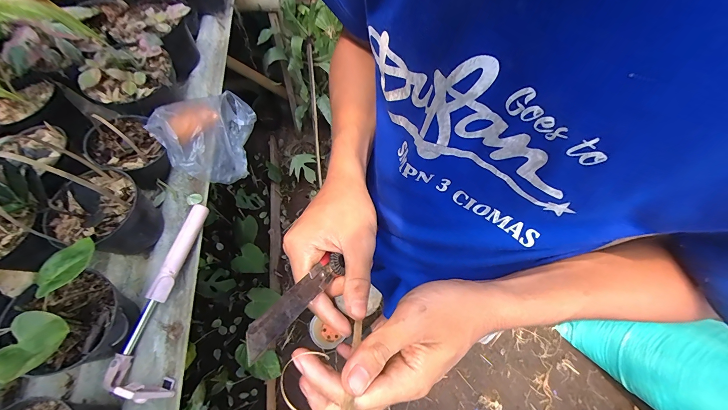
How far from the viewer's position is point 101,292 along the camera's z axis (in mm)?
429

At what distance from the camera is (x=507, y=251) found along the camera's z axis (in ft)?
0.94

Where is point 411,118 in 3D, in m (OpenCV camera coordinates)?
(0.041, -0.075, 0.270)

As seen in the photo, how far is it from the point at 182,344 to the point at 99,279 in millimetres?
151

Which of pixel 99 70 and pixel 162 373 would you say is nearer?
pixel 162 373

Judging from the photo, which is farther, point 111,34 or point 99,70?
point 111,34

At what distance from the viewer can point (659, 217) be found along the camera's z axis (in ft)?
0.66

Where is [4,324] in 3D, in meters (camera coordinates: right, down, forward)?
(-0.462, 0.153, 0.400)

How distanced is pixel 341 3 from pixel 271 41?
2.953 feet

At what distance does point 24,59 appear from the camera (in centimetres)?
56.4

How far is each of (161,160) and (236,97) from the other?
7.00 inches

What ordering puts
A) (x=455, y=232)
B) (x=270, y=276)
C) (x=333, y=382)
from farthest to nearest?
(x=270, y=276), (x=455, y=232), (x=333, y=382)

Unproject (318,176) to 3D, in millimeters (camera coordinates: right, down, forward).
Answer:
(-214, -133, 1476)

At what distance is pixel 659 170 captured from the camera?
0.545 ft

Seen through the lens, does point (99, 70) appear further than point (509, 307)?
Yes

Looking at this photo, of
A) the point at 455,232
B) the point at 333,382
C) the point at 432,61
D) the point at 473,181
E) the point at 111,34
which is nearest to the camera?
the point at 333,382

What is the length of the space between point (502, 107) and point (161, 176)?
604 millimetres

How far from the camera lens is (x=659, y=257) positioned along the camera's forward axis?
26.5 centimetres

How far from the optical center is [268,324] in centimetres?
19.1

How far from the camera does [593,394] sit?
47.86 inches

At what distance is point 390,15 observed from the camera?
23.5 centimetres

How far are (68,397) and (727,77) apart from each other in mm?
762

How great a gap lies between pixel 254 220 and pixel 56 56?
0.86 m
